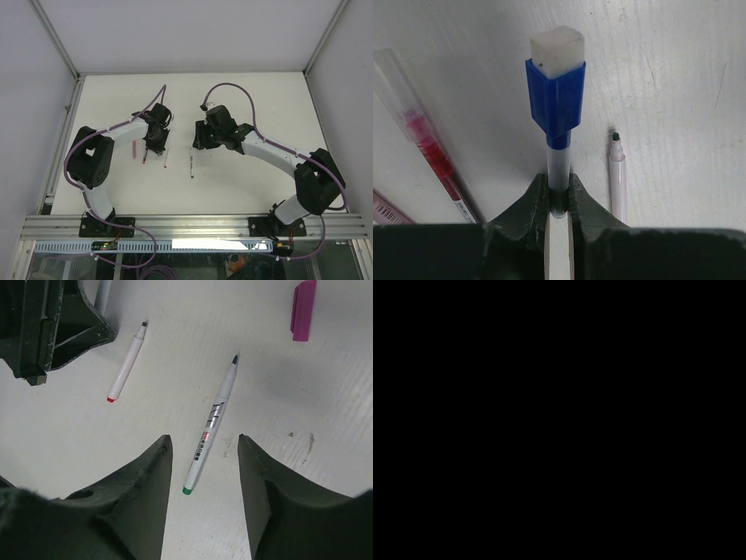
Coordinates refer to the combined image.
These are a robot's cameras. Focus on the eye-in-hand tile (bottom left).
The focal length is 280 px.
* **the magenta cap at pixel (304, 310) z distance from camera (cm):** 19.7
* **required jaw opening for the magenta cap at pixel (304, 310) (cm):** 1.5
